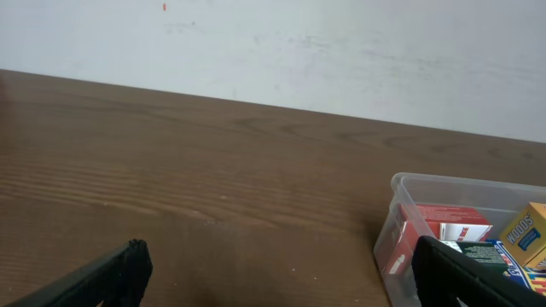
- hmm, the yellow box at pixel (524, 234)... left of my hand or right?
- For the yellow box, it's right.
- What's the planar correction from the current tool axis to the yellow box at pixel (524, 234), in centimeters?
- It's 25.8 cm right and 12.7 cm down.
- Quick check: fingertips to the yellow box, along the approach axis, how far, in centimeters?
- 14.9 cm or so.
